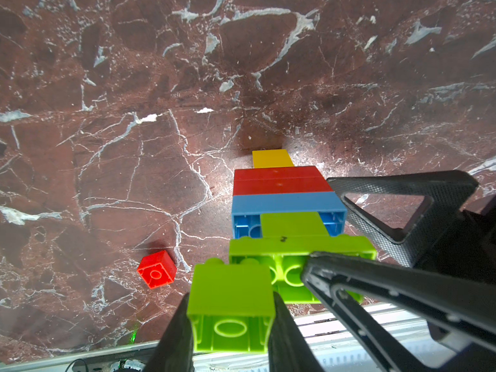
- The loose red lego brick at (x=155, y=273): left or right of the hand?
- My answer: left.
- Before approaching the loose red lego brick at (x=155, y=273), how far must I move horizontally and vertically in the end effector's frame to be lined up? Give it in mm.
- Move the gripper 90 mm to the left and 122 mm down.
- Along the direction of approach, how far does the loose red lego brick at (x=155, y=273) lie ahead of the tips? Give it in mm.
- Estimated 119 mm.
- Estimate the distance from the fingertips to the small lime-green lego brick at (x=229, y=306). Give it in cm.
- About 1.9 cm.
